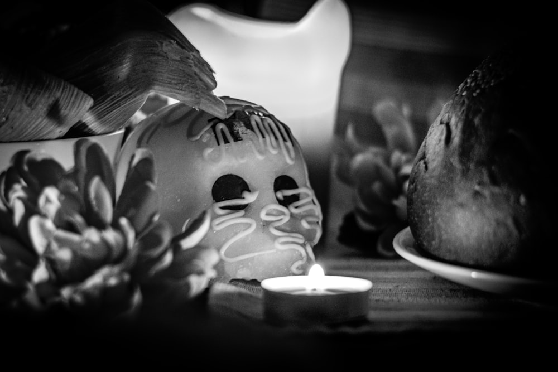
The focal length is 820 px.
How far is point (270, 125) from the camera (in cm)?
33.0
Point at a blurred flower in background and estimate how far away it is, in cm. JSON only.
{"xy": [378, 178], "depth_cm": 42.1}
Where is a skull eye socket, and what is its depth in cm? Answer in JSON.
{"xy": [229, 191], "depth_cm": 32.0}
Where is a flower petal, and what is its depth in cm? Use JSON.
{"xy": [92, 167], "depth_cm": 28.2}
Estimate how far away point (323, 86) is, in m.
0.39
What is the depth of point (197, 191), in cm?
31.2
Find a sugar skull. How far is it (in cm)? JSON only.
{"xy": [234, 186], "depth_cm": 32.0}
